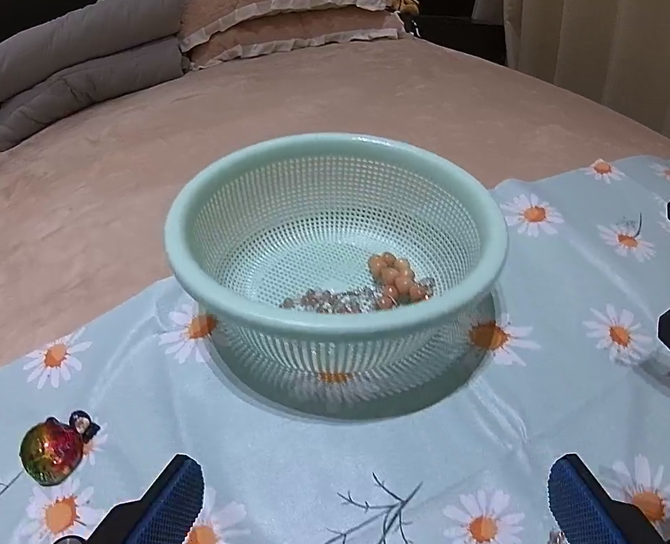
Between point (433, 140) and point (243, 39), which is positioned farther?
point (243, 39)

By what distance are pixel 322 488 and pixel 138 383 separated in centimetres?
14.1

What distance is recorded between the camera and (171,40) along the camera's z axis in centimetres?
105.3

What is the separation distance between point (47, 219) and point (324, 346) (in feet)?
1.553

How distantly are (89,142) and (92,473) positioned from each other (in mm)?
698

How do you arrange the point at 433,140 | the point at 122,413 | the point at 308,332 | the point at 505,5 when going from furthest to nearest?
the point at 505,5
the point at 433,140
the point at 122,413
the point at 308,332

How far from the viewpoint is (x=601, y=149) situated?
20.03 inches

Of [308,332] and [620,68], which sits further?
[620,68]

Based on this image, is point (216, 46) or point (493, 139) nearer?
point (493, 139)

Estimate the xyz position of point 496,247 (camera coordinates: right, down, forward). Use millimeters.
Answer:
(91, -16, 232)

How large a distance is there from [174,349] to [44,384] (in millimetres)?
115

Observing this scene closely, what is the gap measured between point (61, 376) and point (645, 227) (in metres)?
0.542

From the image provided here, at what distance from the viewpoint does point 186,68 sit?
111.4 cm

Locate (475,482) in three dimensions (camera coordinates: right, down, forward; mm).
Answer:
(72, 107, 194)

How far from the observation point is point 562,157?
1.578ft

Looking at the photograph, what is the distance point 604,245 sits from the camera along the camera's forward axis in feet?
1.089

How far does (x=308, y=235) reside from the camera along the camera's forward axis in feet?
1.160

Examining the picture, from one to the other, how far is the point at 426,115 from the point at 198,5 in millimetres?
917

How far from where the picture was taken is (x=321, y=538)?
17.6cm

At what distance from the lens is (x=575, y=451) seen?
201 mm

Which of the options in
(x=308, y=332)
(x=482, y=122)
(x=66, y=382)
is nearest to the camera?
(x=308, y=332)

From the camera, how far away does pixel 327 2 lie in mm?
1124

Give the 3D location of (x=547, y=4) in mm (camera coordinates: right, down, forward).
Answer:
(726, -1015, 1210)
